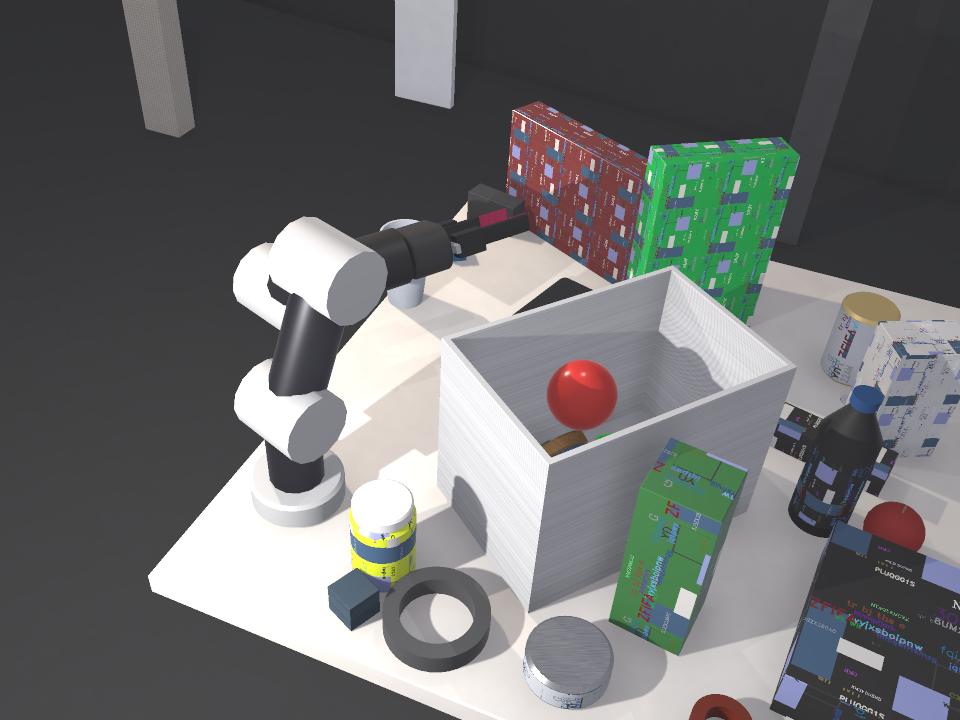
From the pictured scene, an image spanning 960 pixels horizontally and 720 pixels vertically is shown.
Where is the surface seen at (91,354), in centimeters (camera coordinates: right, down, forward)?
(-100.5, -1.4, 246.8)

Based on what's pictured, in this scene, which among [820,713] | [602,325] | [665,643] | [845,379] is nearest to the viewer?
[820,713]

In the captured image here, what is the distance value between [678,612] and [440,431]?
1.035ft

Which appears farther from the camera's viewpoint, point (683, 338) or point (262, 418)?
point (683, 338)

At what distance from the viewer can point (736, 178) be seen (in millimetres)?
1197

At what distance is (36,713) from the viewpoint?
1.709 metres

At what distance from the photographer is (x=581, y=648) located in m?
0.911

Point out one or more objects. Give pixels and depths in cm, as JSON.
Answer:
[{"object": "box", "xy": [913, 381], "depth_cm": 110.0}]

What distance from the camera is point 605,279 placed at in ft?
4.750

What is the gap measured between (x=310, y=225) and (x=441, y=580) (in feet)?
1.255

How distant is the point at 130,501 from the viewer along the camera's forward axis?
2.097 m

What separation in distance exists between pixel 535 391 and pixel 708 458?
0.263 metres

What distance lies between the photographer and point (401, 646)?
915 mm

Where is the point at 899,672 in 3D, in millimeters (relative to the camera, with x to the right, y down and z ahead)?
(387, 289, 880)

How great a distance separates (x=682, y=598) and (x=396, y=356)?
54.1 centimetres

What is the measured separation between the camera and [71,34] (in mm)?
4043

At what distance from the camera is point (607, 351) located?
111.5 centimetres

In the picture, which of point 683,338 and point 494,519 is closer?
point 494,519
